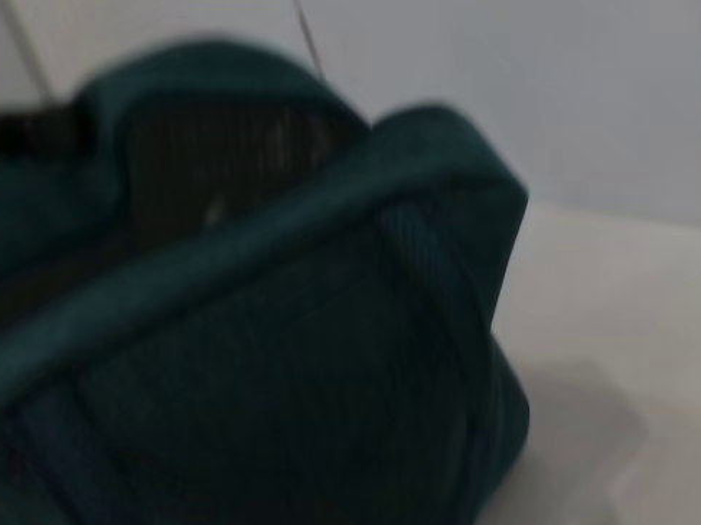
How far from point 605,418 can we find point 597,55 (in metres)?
0.20

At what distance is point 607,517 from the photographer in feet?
1.17

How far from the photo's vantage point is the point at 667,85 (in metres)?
0.46

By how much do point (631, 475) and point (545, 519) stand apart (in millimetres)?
43

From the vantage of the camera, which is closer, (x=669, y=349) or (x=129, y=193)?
(x=129, y=193)

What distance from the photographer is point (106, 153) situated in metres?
0.28

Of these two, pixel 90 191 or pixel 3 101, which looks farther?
pixel 3 101

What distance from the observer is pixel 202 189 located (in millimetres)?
275

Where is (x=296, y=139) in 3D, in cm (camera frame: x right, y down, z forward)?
(-1.7, -4.0, 27.9)

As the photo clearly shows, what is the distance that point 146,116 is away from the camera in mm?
271

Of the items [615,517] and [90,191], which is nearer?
[90,191]

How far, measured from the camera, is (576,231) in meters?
0.58

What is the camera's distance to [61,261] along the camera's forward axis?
0.897ft

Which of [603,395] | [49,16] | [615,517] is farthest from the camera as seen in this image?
[49,16]

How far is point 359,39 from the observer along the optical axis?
24.68 inches

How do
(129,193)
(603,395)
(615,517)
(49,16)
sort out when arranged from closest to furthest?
(129,193), (615,517), (603,395), (49,16)

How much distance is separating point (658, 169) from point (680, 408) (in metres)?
0.15

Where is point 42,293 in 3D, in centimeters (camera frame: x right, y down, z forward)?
(-9.2, 0.9, 26.8)

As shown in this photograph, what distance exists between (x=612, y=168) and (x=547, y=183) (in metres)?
0.05

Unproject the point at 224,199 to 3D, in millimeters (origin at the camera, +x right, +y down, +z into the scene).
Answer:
(-40, -20, 278)

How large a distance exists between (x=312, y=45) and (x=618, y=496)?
432 mm

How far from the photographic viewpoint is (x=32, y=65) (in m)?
1.33

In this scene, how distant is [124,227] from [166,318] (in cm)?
4.6
